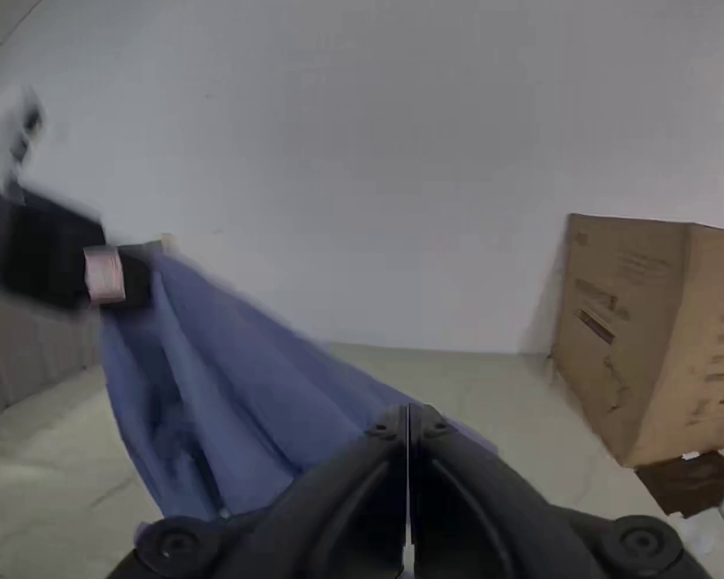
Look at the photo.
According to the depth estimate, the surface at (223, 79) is 1.07 meters from the camera.
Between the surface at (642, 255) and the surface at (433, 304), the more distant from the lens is the surface at (433, 304).
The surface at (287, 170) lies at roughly 1.10 meters from the camera.
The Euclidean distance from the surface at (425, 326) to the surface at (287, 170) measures 0.72 meters.
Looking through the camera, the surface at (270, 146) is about 1.09 meters away.
